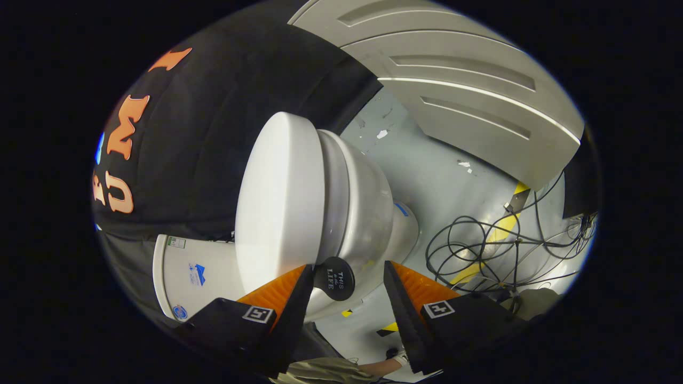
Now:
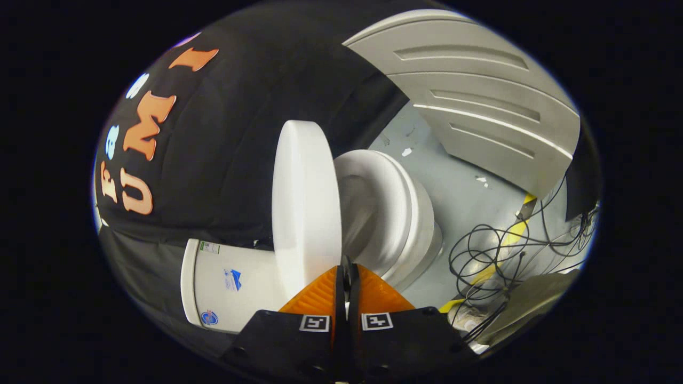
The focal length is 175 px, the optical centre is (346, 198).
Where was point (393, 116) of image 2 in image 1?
[370, 97]
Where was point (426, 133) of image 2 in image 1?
[403, 114]
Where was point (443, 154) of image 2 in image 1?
[421, 136]
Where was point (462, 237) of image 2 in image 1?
[442, 230]
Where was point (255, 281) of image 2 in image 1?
[218, 276]
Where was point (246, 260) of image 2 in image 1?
[209, 254]
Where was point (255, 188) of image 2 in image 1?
[225, 178]
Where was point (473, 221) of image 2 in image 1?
[454, 212]
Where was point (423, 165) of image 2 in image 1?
[400, 148]
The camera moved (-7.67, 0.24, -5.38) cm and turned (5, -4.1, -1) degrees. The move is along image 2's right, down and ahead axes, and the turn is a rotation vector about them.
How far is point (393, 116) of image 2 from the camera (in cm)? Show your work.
Match in image 1: (370, 97)
Lens distortion: too large to triangulate
Depth ≈ 89.8 cm
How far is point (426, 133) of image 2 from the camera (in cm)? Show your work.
Match in image 1: (403, 114)
Lens distortion: too large to triangulate
Depth ≈ 69.3 cm
